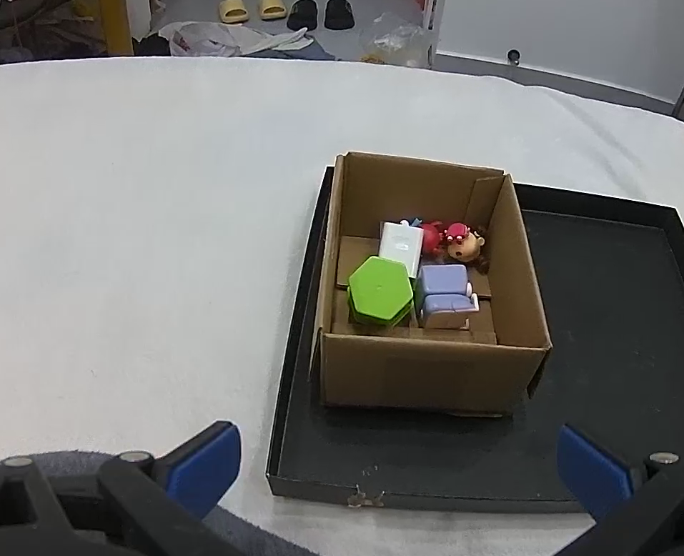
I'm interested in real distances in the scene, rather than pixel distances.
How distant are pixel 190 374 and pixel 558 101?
0.636 meters

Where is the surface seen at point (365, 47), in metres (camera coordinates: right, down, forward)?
(0.057, -0.684, 1.489)

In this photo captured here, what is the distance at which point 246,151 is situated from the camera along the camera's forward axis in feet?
1.982

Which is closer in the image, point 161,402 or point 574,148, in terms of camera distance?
point 161,402

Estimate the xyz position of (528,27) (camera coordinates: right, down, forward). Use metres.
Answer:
(0.563, -0.797, 1.479)

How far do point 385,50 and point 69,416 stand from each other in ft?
4.501

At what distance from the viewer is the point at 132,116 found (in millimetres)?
660

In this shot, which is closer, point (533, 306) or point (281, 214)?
point (533, 306)

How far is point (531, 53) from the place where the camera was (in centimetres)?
154.4

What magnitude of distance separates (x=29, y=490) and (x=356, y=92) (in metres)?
0.692

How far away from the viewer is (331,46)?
1.683m

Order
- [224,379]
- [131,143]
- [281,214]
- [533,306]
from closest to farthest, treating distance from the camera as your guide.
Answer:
[533,306] < [224,379] < [281,214] < [131,143]

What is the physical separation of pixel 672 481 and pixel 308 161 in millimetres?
552

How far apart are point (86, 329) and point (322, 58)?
141.6 centimetres

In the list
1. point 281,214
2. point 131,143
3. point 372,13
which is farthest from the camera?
point 372,13

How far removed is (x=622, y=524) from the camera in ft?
0.216

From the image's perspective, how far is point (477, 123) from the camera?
663 millimetres

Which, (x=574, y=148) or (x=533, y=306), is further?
(x=574, y=148)

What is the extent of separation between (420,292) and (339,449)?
0.449ft

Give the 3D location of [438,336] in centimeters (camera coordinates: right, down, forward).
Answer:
(7.6, 4.6, 41.8)

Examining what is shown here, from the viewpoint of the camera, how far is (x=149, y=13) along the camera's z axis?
1740 mm

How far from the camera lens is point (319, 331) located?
32.5cm

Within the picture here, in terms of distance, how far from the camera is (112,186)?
0.563 metres
